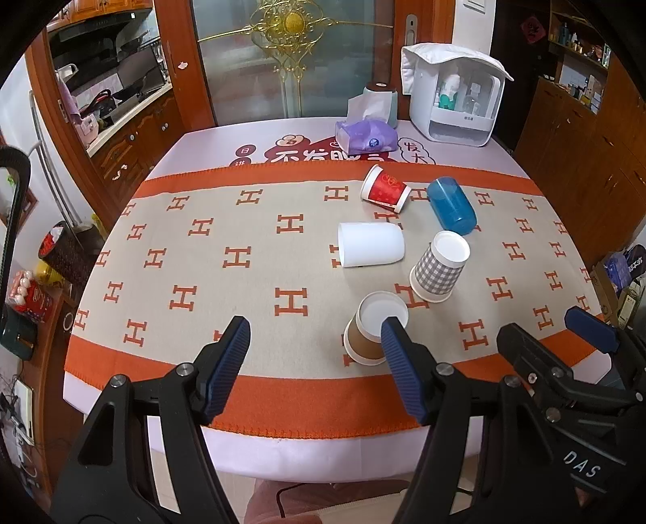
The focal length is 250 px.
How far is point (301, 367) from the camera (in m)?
0.29
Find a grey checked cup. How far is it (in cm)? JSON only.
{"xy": [440, 268], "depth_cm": 29.2}
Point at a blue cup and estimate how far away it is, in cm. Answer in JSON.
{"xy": [451, 206], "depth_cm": 39.5}
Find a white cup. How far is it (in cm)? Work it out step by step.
Location: (372, 245)
Edges: (371, 222), (371, 265)
Size in the image = 265 - 222 = 43 px
Actual size ~ 6.4 cm
Depth = focal length * actual size / size in the image = 250 * 6.4 / 43 = 37.2 cm
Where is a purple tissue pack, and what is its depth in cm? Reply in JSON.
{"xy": [365, 135], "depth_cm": 54.4}
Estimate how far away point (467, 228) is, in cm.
39.3
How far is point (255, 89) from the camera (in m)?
0.68
